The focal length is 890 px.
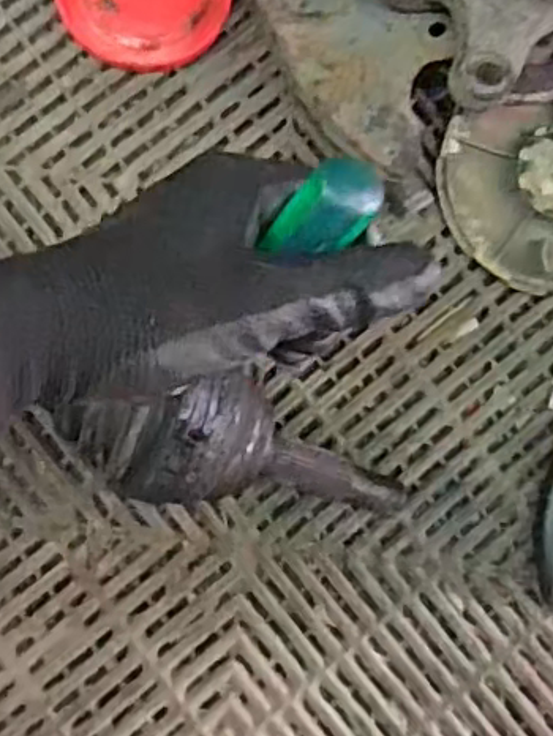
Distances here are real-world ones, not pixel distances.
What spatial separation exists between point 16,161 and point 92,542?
0.730 ft

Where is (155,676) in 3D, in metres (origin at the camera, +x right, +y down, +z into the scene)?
(-0.069, 0.172, 0.516)

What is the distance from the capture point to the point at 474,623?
1.775 feet

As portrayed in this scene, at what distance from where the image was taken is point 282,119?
20.42 inches

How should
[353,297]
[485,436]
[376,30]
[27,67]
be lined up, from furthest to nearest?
[485,436] > [27,67] > [376,30] > [353,297]

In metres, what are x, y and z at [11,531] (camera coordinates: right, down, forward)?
(-0.150, 0.092, 0.506)

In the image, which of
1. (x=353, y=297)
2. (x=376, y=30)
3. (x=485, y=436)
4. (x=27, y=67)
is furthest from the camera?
(x=485, y=436)

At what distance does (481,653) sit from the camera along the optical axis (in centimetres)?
54.1

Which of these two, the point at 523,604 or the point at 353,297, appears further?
the point at 523,604

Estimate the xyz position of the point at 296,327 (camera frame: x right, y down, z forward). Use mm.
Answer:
(6, -13, 271)

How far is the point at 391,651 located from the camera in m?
0.535

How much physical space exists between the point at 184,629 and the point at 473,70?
33.9 cm

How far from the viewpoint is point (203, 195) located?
28.7 cm

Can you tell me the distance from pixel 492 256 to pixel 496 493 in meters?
0.139

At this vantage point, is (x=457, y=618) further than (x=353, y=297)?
Yes

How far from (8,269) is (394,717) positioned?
1.264 feet

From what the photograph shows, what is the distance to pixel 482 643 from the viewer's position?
1.775 ft

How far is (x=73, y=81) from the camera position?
0.498 m

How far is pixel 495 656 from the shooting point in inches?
21.33

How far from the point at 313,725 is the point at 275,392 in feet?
0.619

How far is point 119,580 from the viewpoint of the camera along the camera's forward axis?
1.690 feet

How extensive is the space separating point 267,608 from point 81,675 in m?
0.111
